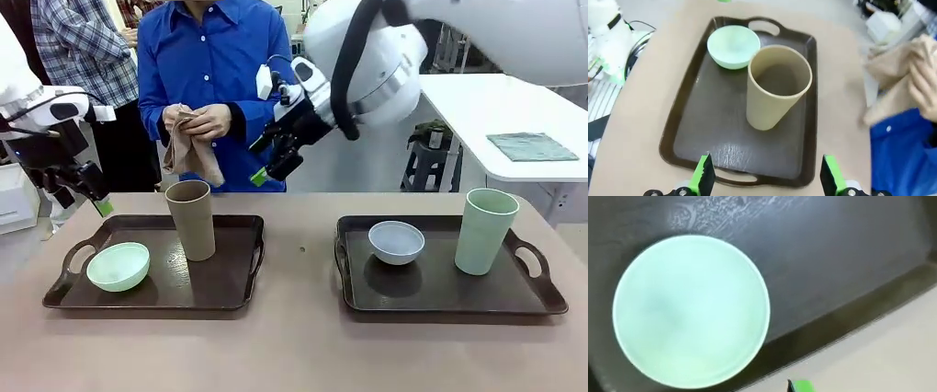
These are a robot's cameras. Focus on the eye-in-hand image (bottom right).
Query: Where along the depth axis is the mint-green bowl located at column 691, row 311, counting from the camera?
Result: about 315mm
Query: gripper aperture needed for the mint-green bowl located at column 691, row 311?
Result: about 115mm
